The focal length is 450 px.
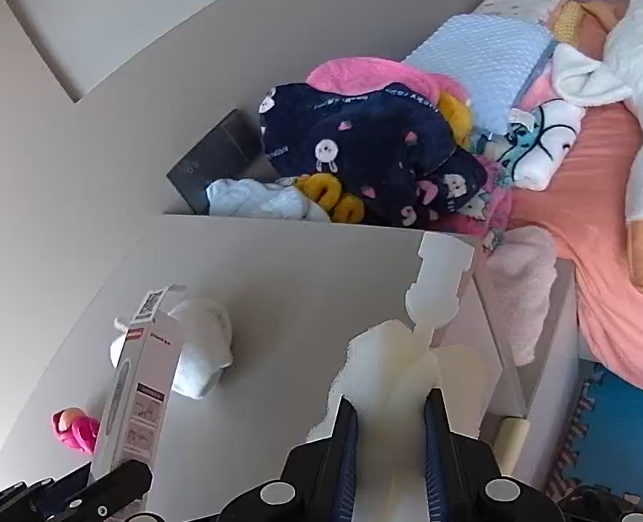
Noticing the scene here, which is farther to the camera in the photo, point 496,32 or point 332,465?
point 496,32

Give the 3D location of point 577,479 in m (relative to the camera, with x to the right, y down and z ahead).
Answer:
(0.526, 0.458, 0.739)

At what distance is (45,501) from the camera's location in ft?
0.585

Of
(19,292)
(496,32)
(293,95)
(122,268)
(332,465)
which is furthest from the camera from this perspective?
(496,32)

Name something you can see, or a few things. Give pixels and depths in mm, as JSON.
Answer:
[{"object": "foam brush", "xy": [402, 382], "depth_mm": 112}]

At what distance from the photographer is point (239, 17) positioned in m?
0.692

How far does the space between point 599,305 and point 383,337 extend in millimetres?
681

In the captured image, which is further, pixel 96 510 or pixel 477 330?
pixel 477 330

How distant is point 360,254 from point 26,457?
0.472 m

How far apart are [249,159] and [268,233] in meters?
0.335

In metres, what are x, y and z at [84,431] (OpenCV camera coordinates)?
(-0.226, 0.150, 0.350)

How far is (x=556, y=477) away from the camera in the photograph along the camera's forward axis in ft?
2.513

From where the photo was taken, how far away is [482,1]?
1.352m

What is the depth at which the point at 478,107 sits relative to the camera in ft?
2.317

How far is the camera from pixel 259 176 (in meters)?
0.765

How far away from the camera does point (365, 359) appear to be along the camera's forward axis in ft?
0.383

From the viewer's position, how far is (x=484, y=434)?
0.513 metres

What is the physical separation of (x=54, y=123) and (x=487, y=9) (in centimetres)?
127.5
